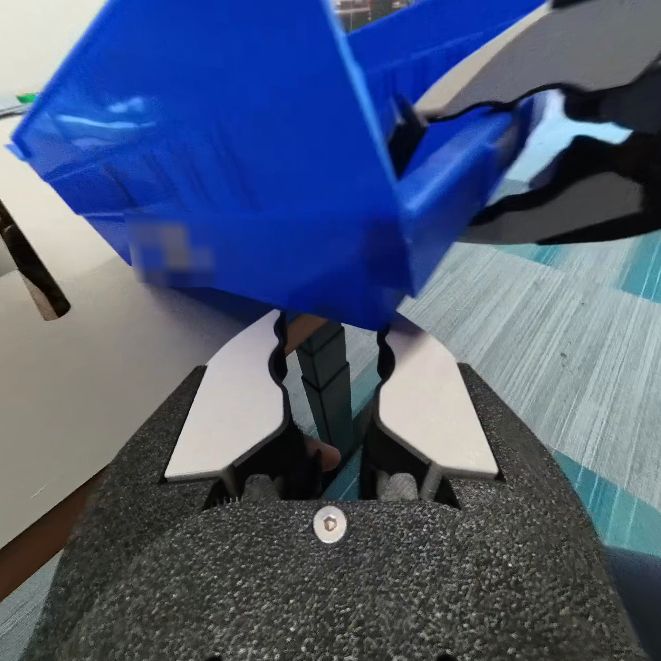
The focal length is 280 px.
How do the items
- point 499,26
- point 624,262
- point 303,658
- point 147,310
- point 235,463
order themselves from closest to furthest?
point 303,658
point 235,463
point 499,26
point 147,310
point 624,262

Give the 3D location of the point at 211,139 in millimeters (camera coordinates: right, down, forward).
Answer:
(-37, -60, 88)

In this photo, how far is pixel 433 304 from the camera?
1294 millimetres

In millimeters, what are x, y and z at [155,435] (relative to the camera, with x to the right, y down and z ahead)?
(-45, 27, 71)

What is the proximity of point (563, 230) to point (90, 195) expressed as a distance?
0.956ft

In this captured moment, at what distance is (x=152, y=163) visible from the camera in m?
0.119

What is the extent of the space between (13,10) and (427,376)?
3818 millimetres

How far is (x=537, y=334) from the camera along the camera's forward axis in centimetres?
114.1

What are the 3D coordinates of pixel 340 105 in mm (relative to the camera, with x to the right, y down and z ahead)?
(2, -46, 57)

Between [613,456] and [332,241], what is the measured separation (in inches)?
47.11

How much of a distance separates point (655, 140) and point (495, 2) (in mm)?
123

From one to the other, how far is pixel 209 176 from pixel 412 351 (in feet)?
0.324

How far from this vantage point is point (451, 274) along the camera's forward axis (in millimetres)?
1417

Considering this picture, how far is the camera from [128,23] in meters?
0.071

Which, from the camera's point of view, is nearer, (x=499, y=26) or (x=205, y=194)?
(x=205, y=194)

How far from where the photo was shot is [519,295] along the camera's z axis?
50.61 inches

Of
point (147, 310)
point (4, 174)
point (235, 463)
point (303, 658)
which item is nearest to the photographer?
point (303, 658)

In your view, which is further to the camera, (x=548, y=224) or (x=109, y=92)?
(x=548, y=224)

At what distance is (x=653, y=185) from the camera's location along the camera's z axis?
0.393ft

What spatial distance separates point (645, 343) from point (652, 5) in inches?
59.01

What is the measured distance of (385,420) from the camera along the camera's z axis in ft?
0.240

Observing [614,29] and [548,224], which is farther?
[548,224]

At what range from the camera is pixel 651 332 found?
3.616ft
